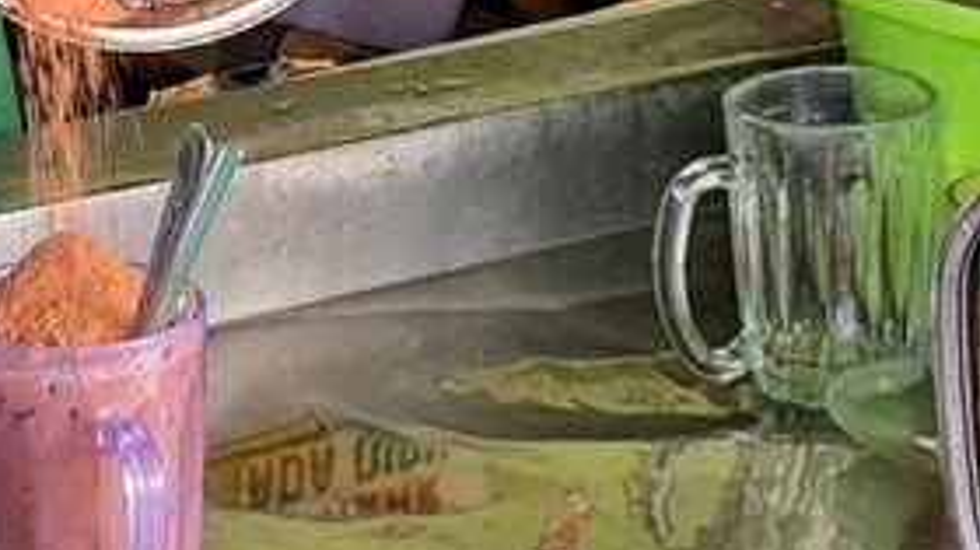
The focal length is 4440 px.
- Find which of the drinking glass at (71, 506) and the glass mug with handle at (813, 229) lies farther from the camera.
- The glass mug with handle is the farther one.
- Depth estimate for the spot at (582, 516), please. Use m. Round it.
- I'd estimate 1.40 metres.
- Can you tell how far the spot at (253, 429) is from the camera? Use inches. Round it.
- I'd say 58 inches.
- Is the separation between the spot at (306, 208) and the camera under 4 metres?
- Yes.
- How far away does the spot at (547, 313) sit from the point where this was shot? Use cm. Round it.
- Close to 157 centimetres.
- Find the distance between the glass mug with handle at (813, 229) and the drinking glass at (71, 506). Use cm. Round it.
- About 32 centimetres apart.
